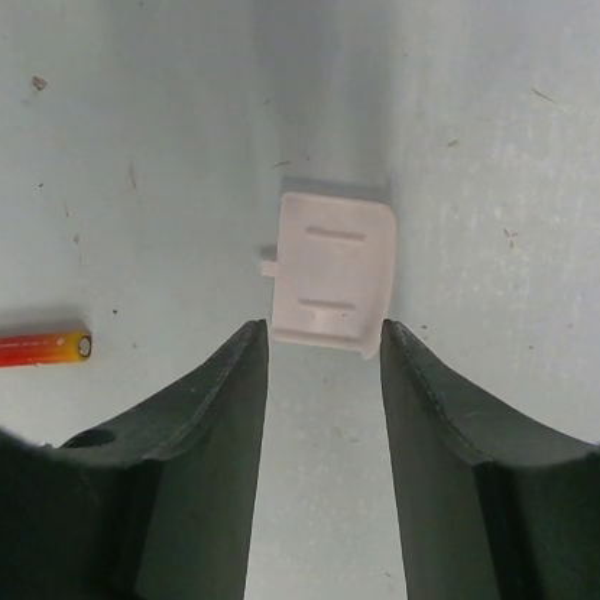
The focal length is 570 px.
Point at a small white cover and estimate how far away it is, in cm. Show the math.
Location: (333, 273)
Edge pixels: (261, 254), (394, 276)
Apparent span = sqrt((394 - 261)**2 + (276 - 254)**2) = 135 px
True span ~ 4.1 cm
Distance = focal length * true span / apparent span = 570 * 4.1 / 135 = 17.3 cm
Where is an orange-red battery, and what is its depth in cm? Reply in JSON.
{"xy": [28, 350], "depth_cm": 18.6}
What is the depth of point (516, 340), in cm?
17.9
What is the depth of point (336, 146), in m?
0.161
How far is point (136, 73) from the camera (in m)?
0.158
